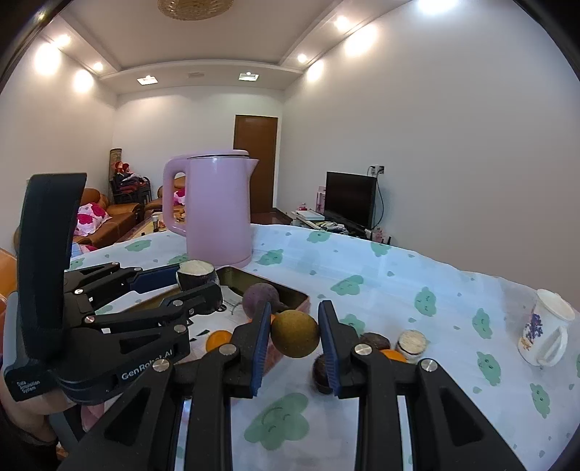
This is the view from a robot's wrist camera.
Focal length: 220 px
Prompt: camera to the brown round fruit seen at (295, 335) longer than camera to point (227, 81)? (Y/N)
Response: N

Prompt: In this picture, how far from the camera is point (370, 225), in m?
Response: 1.762

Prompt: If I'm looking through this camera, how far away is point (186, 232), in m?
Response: 0.417

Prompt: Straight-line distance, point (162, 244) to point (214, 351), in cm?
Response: 48.6

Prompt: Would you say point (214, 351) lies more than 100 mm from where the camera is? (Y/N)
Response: N

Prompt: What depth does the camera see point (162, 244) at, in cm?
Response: 46.7

